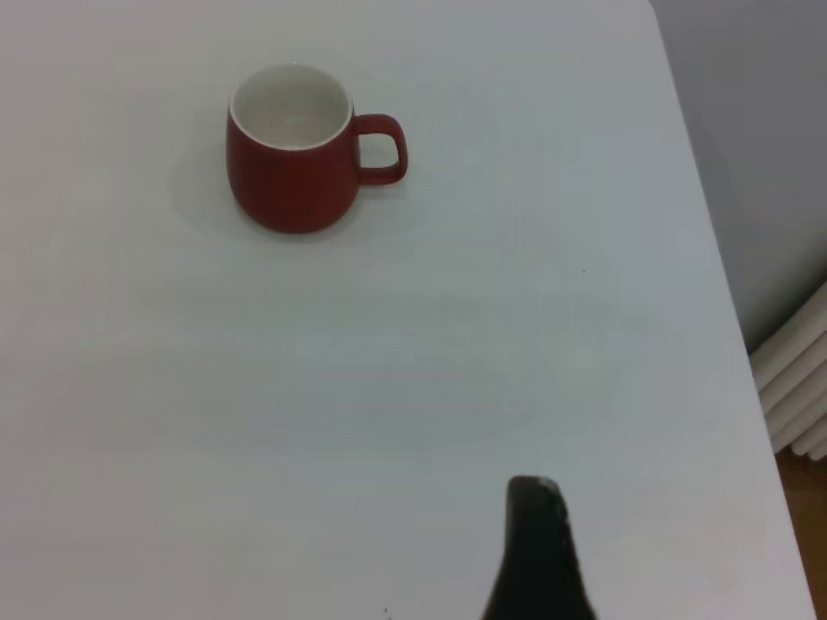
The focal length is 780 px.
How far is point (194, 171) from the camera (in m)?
0.571
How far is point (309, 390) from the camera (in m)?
0.491
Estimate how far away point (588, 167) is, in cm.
60.5
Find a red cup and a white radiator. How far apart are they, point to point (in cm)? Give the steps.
Red cup: at (295, 155), depth ≈ 48.5 cm
White radiator: at (795, 388), depth ≈ 111.8 cm
Offset in the image plane ≈ 64.8 cm
Depth offset = 111.8 - 48.5 = 63.3 cm
Distance = √(offset in the image plane² + depth offset²) = √(64.8² + 63.3²) = 90.6 cm
